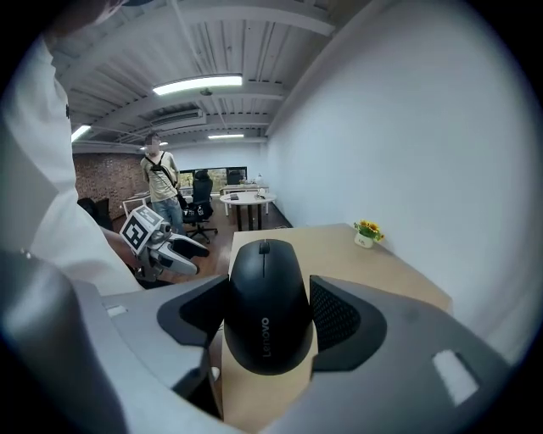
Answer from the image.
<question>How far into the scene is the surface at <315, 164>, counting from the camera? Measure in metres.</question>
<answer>1.655 metres or so.</answer>
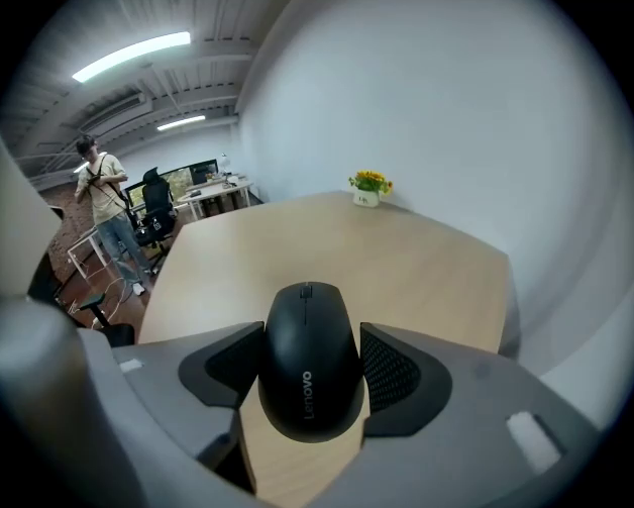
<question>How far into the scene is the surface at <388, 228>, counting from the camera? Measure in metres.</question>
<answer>0.507 metres or so.</answer>
